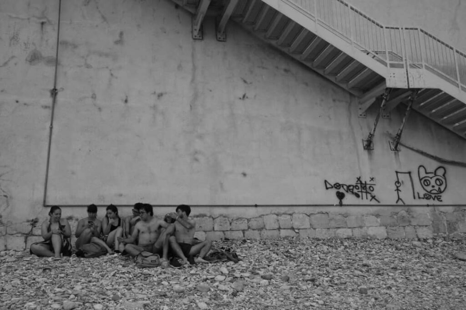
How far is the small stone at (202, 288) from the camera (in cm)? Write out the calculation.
Opposite edges: (196, 287), (210, 287)
Physical size ~ 22.5 cm
Apparent size = 210 - 196 = 14 px
Focal length ~ 470 px
Depth = focal length * physical size / apparent size = 470 * 22.5 / 14 = 755.4 cm
